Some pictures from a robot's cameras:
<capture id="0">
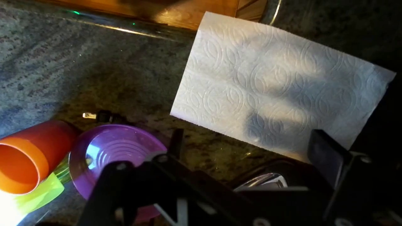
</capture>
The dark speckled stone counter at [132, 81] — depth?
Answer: approximately 35.0 cm
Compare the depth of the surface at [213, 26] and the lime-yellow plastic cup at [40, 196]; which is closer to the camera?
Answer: the surface at [213, 26]
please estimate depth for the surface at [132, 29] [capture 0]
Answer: approximately 32.4 cm
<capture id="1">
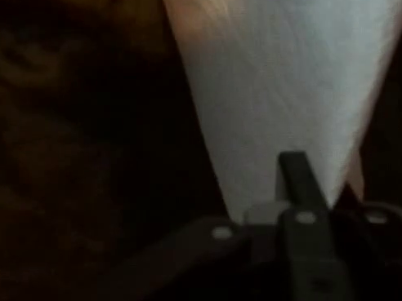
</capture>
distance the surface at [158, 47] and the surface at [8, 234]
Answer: approximately 18.2 cm
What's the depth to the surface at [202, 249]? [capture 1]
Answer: approximately 11.3 cm
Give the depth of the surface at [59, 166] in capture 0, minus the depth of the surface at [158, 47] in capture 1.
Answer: 6.5 cm
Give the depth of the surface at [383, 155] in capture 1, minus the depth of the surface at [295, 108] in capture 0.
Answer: 7.7 cm
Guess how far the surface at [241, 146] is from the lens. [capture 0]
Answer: approximately 38.5 cm
